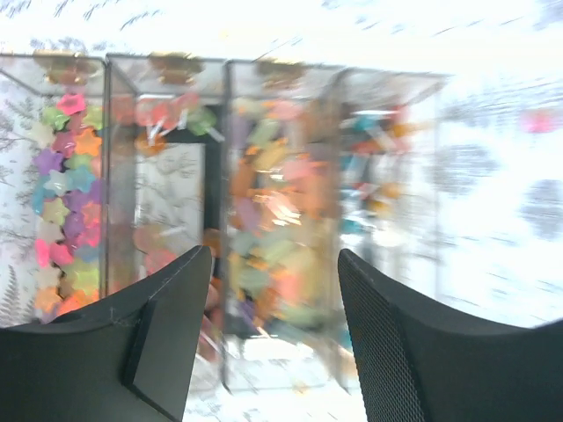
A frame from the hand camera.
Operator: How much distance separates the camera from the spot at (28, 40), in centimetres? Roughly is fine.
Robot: Roughly 29 cm from the viewpoint.
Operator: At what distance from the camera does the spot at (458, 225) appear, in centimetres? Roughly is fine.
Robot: About 32 cm.
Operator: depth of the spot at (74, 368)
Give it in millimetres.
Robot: Close to 54 mm.
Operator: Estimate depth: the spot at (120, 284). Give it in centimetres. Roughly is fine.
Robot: Its depth is about 27 cm.
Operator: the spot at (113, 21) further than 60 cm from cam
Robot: nope
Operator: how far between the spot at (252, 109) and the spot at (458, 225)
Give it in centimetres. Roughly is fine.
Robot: Around 22 cm, point to point.
